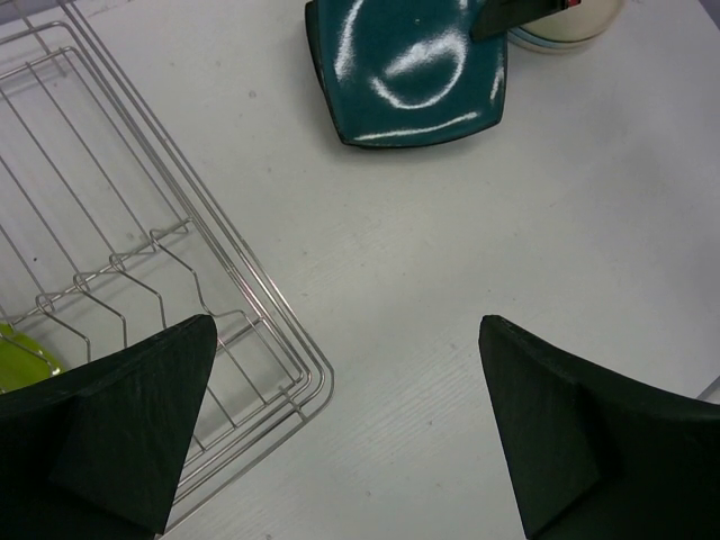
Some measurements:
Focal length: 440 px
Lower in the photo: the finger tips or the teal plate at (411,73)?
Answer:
the finger tips
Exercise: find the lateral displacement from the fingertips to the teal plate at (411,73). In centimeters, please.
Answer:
5.5 cm to the right
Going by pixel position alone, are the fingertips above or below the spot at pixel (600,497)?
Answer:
above
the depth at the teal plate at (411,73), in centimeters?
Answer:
44.3 cm
